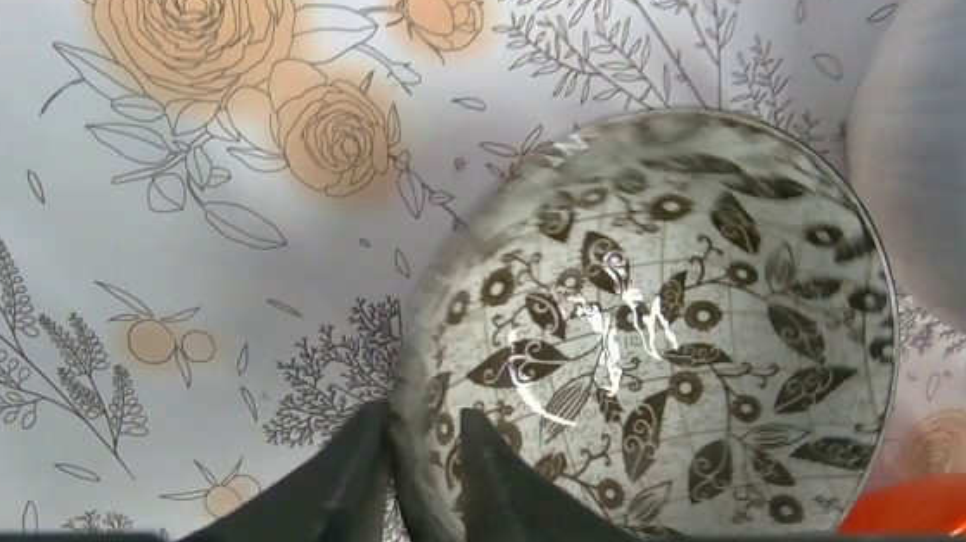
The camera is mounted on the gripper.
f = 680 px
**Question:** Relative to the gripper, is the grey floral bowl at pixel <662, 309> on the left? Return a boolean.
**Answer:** False

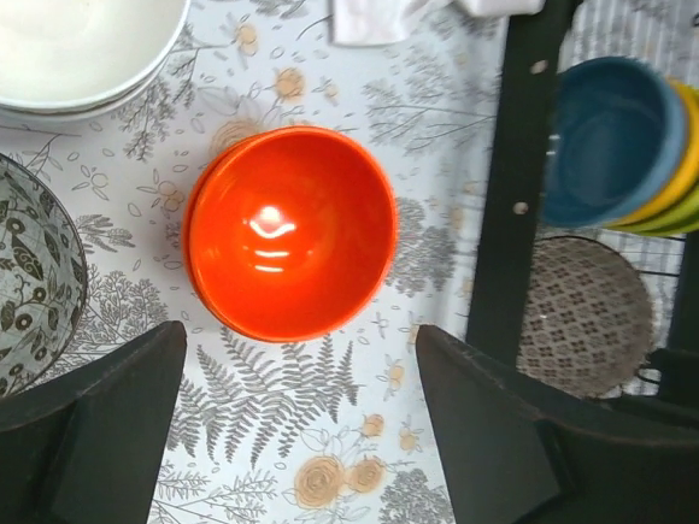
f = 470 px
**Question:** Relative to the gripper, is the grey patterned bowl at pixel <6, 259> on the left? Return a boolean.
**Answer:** True

